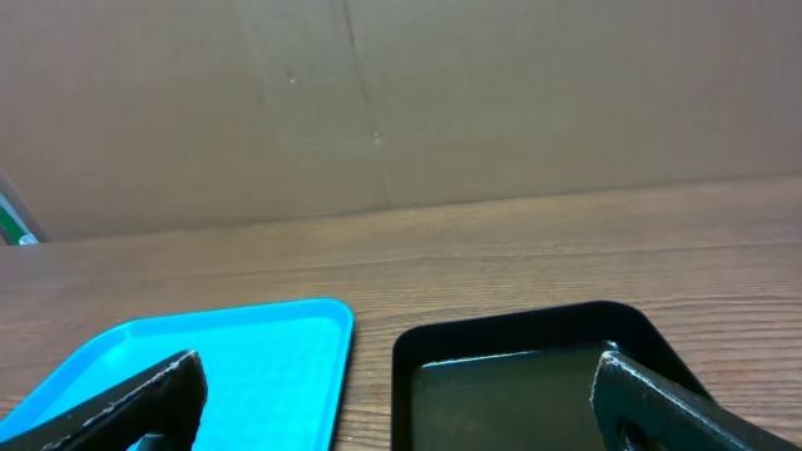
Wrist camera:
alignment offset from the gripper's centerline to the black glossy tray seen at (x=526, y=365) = 0.101 m right, 0.163 m down
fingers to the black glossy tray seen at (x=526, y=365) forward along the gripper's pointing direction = 0.174 m
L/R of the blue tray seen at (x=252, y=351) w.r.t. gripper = left
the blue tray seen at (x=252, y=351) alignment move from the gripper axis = 0.144 m left, 0.208 m down
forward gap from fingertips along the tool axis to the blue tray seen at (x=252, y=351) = 0.237 m
